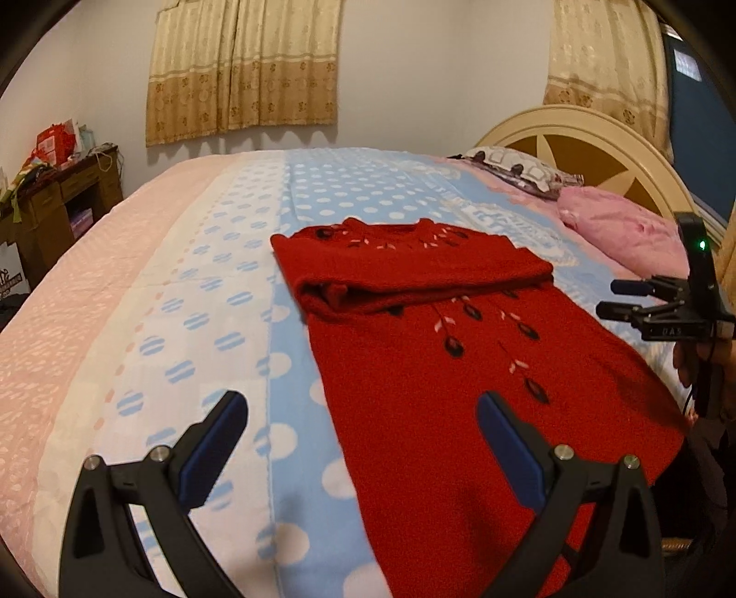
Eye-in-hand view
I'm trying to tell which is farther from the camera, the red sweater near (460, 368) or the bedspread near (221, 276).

The bedspread.

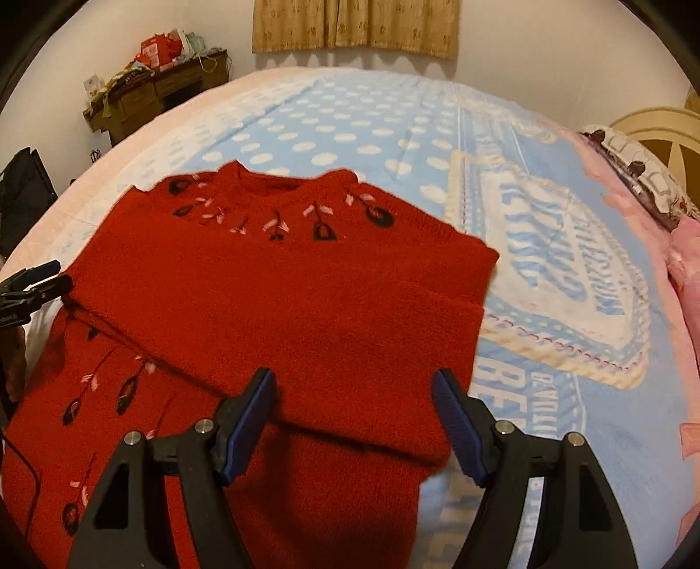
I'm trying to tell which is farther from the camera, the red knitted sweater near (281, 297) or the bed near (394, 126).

The bed.

